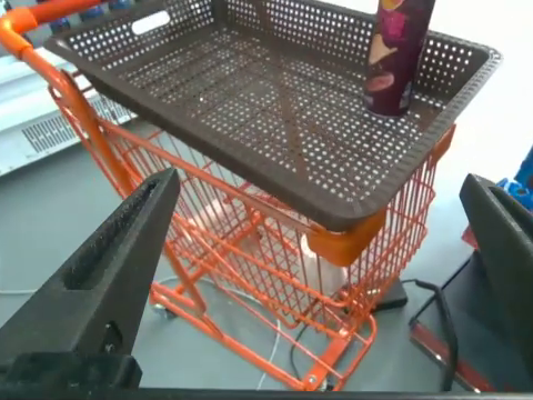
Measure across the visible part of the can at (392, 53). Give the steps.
Real span ≈ 5.9 cm
Edge pixels: (370, 48), (419, 60)
Span in pixels = sqrt((419 - 370)^2 + (60 - 48)^2) = 50 px
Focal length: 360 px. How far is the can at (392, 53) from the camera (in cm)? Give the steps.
Depth = focal length * real span / span in pixels = 360 * 5.9 / 50 = 42.5 cm
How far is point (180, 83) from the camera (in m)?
0.565
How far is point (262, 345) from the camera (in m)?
1.012
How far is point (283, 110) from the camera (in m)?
0.512
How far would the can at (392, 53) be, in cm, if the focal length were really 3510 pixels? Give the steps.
Depth = focal length * real span / span in pixels = 3510 * 5.9 / 50 = 414.2 cm
